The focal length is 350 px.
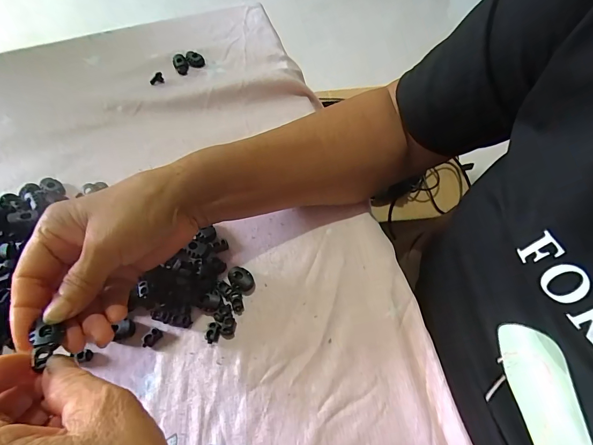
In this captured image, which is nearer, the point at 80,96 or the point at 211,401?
the point at 211,401

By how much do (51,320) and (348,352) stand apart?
202 millimetres

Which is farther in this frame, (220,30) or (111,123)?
(220,30)

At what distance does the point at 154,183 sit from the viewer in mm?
239

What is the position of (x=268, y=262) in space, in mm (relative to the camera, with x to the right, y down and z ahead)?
(-25, 35, 308)

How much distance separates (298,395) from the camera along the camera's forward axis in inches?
10.15

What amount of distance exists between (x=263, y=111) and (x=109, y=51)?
23.2 centimetres

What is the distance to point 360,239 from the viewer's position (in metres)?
0.323

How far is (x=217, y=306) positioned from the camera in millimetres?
286

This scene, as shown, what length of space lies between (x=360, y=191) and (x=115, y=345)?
0.790 feet

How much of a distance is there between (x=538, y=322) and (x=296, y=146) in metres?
0.198

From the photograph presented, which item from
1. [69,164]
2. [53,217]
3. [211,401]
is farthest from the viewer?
[69,164]

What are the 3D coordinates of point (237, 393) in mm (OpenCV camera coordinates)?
(-44, 126, 259)

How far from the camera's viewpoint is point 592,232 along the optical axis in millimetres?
165

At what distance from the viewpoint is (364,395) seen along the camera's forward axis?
25.7 centimetres

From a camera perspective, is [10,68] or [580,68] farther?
[10,68]

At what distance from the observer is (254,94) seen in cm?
39.9

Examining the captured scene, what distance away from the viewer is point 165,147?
0.377m

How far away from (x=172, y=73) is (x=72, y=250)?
0.278 m

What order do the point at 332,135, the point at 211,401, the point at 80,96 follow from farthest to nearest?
the point at 80,96 → the point at 332,135 → the point at 211,401

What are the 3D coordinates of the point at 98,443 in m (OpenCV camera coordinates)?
(-0.083, 0.093, 0.148)

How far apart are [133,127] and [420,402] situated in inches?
14.86

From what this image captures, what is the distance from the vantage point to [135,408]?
0.166 m
